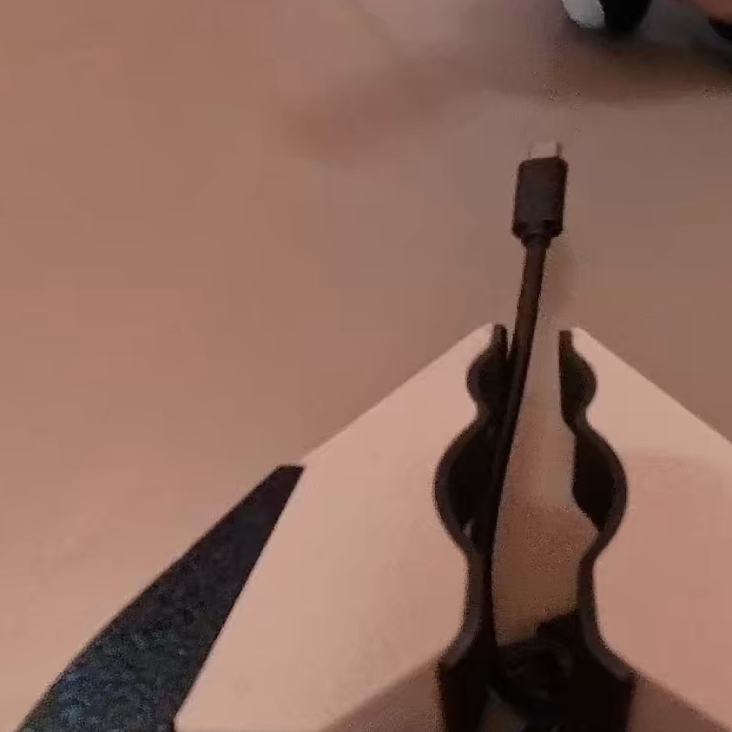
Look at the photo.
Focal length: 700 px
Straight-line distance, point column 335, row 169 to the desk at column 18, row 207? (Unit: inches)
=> That's roughly 3.2 inches.
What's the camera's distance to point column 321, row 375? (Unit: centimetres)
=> I'd estimate 19.9 centimetres.
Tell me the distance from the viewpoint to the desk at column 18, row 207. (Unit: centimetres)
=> Approximately 21.1 centimetres.
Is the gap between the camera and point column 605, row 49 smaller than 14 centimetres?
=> No.
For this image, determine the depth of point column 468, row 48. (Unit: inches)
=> Roughly 9.5 inches.
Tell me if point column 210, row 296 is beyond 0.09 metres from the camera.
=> Yes.
